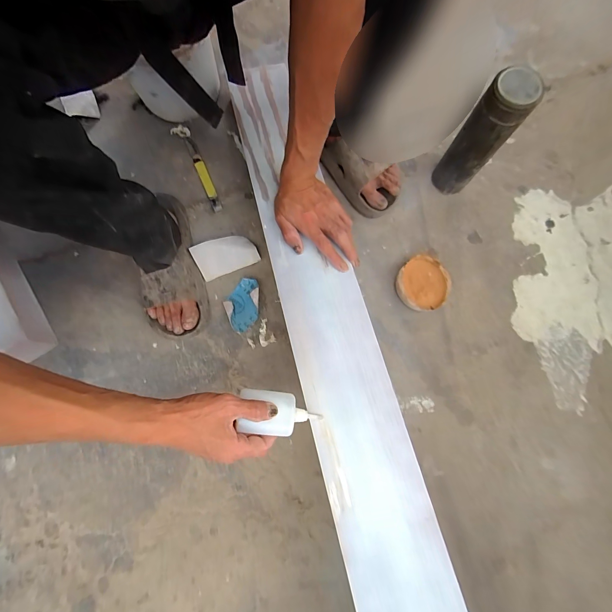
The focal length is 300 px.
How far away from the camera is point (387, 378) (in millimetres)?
410

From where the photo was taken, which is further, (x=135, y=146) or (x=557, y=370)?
(x=135, y=146)

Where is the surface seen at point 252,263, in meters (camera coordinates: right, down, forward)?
(-0.103, -0.081, 0.575)

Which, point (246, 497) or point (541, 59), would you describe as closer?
point (246, 497)

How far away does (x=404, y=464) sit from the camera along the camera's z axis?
0.374 metres

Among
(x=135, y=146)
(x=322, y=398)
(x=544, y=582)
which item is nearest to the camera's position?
(x=322, y=398)

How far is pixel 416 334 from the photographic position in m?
0.556

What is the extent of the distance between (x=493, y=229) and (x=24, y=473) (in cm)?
95.3

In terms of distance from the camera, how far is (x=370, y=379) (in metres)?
0.409

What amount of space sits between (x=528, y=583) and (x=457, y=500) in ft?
0.506

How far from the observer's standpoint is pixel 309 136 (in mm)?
388

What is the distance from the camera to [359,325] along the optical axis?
0.435 metres

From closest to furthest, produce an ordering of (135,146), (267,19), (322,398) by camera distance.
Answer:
(322,398)
(135,146)
(267,19)

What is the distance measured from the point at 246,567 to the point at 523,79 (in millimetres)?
836

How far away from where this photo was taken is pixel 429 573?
339 mm

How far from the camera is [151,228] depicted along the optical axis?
43.0 cm

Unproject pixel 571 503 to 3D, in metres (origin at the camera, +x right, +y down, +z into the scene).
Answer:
(0.434, 0.323, 0.491)

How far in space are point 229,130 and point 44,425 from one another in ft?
1.934

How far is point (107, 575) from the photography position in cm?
48.8

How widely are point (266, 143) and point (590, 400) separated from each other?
2.365 ft

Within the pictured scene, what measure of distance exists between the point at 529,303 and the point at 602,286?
141 millimetres

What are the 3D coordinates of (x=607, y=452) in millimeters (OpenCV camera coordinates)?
(504, 245, 504)
